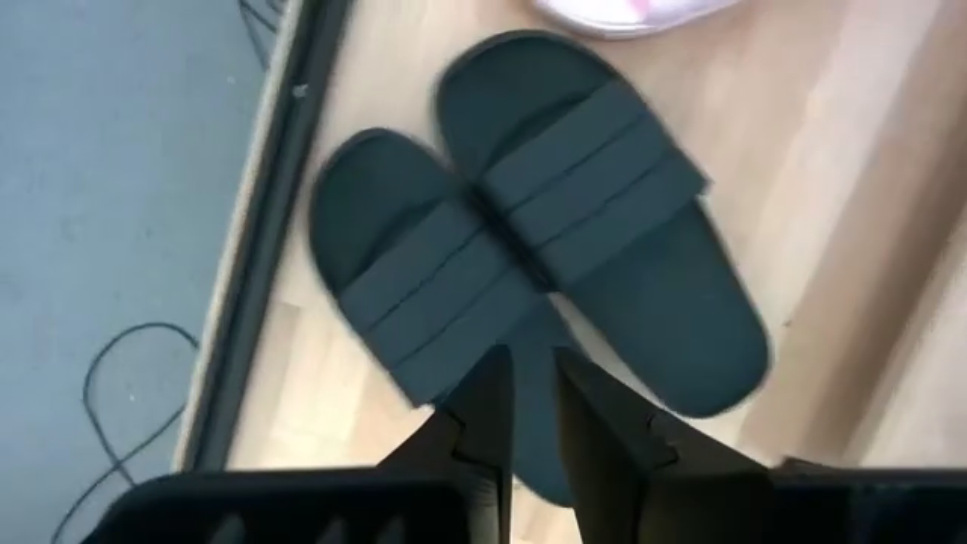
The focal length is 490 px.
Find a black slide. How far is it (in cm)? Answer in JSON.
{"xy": [568, 156], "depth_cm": 22.0}
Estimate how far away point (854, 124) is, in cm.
27.6
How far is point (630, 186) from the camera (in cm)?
21.7
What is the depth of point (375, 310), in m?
0.228
